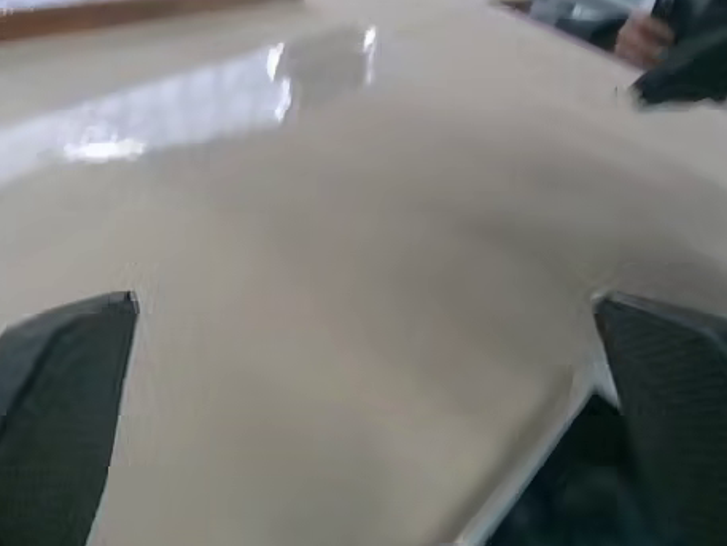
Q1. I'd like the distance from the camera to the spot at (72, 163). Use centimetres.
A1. 21.2 centimeters

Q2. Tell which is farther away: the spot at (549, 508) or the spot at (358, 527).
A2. The spot at (549, 508)

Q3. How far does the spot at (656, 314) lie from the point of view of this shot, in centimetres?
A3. 8.8 centimeters

